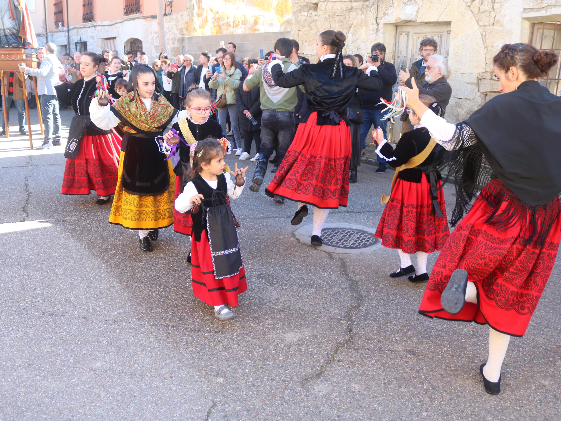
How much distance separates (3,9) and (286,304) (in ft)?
25.7

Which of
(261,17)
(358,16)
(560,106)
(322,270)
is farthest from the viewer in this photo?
(261,17)

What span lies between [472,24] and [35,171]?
6.99m

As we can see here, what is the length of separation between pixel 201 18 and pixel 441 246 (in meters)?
16.5

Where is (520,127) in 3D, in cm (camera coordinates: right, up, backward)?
(109, 38, -234)

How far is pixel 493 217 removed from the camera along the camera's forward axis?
2538 millimetres

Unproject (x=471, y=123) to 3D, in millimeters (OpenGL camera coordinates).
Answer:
(892, 405, -2385)

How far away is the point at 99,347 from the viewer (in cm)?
301

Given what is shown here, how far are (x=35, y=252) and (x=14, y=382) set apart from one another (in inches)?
80.2

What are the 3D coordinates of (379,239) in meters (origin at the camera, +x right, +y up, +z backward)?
(0.97, -0.29, -5.04)

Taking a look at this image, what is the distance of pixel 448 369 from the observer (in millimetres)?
2906

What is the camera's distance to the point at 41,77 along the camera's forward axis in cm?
889

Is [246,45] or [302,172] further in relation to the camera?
[246,45]

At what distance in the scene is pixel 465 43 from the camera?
7859mm

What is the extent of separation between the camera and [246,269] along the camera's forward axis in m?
4.25

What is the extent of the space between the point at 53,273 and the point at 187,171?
1.43m

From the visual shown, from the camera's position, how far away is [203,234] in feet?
11.0

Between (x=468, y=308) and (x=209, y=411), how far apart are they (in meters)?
1.44

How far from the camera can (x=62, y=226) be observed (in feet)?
17.1

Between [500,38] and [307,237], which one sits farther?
[500,38]

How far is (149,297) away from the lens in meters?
3.70

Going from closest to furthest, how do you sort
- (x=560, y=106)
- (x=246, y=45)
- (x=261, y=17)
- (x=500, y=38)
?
(x=560, y=106) < (x=500, y=38) < (x=246, y=45) < (x=261, y=17)

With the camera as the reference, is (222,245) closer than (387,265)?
Yes
